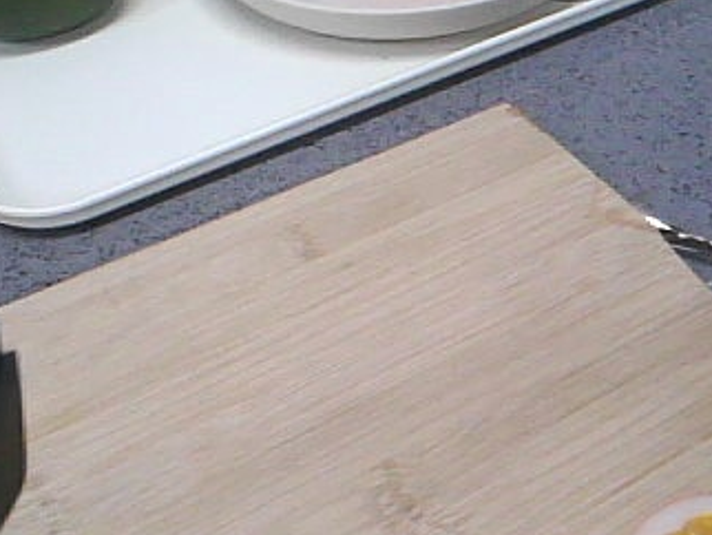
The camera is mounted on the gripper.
Input: What distance is pixel [85, 180] from the camera at? [cm] Roughly is fine.
Output: 40 cm
Input: ok so pixel [208, 385] and pixel [394, 74], which one is further away from the camera in this shot
Output: pixel [394, 74]
Input: Can you tell me which is farther away, pixel [660, 244] or pixel [277, 89]?
Output: pixel [277, 89]
Input: What's the distance to pixel [195, 89] from the camera position? [cm] Roughly is fine.
Output: 43 cm
Input: the depth at pixel [239, 204]? [cm] Roughly is fine.
Output: 39 cm
Input: If you stretched a string from pixel [277, 89] straight to pixel [239, 204], how long would it be? [cm] Roughly is fine.
Output: 7 cm
